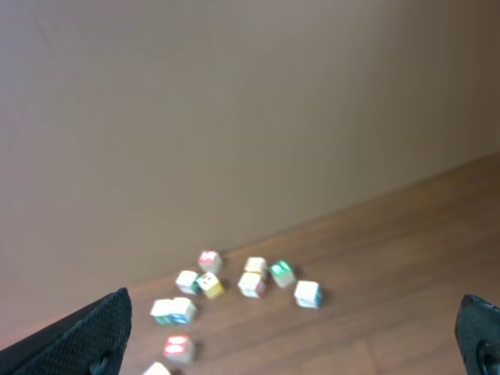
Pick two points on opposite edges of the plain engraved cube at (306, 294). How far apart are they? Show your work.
True size ≈ 4.2 cm
Edge pixels: (295, 294), (321, 294)
Size in the image = 321 - 295 = 26 px
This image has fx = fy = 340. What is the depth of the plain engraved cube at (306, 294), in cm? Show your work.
Distance from the camera = focal length × true size / size in the image = 340 × 4.2 / 26 = 54.9 cm
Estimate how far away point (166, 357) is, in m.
0.546
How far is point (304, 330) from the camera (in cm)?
52.3
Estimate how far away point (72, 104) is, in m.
0.504
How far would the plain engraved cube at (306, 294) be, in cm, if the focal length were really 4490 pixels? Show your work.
Distance from the camera = focal length × true size / size in the image = 4490 × 4.2 / 26 = 725.3 cm
